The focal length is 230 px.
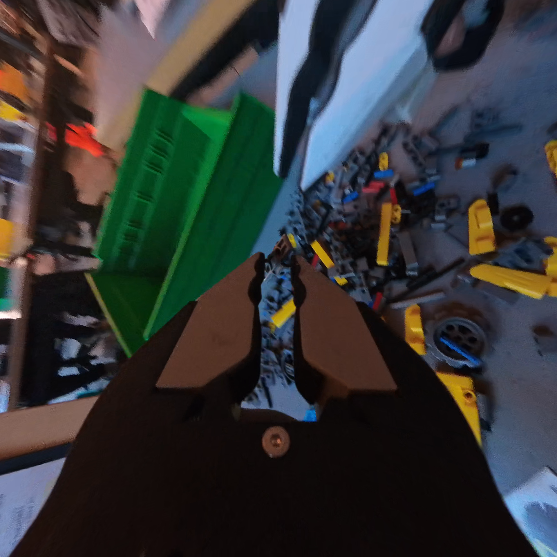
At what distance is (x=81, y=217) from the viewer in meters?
1.677

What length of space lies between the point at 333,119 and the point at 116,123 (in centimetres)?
50.7

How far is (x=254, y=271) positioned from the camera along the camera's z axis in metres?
0.113

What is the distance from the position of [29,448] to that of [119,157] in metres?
2.953

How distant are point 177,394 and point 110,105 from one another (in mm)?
587

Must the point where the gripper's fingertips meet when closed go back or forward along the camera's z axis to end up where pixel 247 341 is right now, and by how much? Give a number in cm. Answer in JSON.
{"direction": "back", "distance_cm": 7.5}

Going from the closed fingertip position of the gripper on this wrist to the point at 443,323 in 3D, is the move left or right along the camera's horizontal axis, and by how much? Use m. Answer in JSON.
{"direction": "right", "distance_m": 0.121}

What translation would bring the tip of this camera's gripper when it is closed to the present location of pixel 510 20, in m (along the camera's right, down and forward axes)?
(0.175, -0.179, 0.024)

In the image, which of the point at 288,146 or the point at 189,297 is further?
the point at 189,297

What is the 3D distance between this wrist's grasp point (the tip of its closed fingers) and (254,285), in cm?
5.3

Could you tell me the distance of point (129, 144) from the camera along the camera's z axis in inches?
12.58

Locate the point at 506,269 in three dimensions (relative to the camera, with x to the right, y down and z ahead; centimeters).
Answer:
(15.4, -0.6, 15.8)

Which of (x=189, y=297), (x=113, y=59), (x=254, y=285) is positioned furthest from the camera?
(x=113, y=59)

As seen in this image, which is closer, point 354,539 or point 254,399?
point 354,539

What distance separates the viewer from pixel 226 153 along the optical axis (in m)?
0.207

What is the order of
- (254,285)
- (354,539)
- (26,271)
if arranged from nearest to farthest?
(354,539)
(254,285)
(26,271)

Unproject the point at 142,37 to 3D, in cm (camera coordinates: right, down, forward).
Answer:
(-21.8, -38.8, 37.6)

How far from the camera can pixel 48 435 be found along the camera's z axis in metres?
0.191

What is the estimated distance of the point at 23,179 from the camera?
1.283 metres

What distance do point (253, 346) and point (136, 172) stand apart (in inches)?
14.69

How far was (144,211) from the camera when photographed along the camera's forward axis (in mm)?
368

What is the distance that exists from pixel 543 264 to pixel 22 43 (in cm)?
225.8

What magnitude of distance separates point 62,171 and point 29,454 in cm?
173.4

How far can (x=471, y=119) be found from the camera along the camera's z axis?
0.598ft

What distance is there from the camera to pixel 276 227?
11.30 inches

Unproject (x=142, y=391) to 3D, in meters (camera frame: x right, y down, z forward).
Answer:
(-0.037, 0.031, 0.063)

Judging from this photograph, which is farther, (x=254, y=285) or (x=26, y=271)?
(x=26, y=271)
